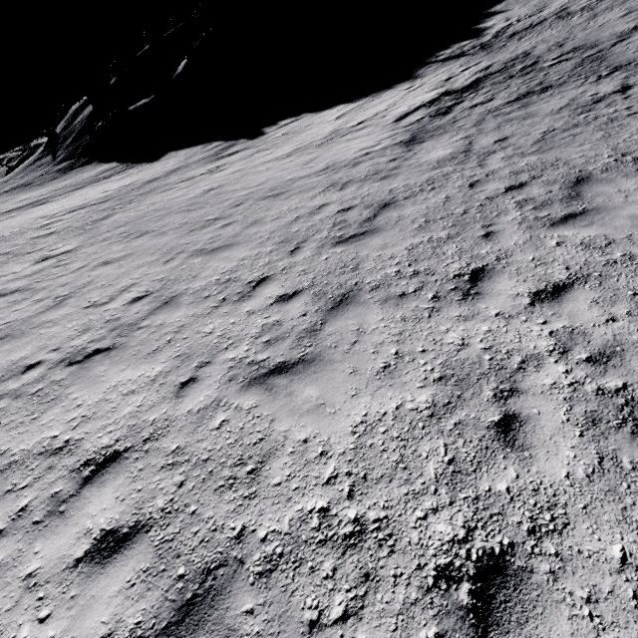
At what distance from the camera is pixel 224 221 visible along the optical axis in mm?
10930

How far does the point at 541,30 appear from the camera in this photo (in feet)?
63.4

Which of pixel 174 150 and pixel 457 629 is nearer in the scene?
pixel 457 629

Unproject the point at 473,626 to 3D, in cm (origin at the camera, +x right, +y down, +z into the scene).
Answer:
(100, 199, 207)

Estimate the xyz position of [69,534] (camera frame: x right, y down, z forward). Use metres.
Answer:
(-2.54, 2.20, 3.25)

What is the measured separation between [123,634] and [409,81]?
2824 centimetres

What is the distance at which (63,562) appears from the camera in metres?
3.04

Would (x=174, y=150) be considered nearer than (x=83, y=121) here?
Yes

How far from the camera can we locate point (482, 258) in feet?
18.0

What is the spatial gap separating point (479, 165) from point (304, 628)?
10349 millimetres

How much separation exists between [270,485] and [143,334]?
178 inches

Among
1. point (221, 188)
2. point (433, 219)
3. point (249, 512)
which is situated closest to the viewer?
point (249, 512)

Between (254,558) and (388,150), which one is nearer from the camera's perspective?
(254,558)

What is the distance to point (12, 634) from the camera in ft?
8.72

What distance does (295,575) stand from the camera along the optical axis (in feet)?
8.26

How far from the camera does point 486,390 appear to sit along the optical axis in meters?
3.46

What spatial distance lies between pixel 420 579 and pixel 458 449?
3.70 feet

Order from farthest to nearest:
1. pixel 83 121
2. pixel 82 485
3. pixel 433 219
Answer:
pixel 83 121
pixel 433 219
pixel 82 485

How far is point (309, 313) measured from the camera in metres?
5.48

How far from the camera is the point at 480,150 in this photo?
9938mm

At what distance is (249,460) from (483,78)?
21.8 m

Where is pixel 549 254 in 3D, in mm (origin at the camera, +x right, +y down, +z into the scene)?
(3696, -1030, 5109)

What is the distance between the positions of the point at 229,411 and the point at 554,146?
10.5 metres
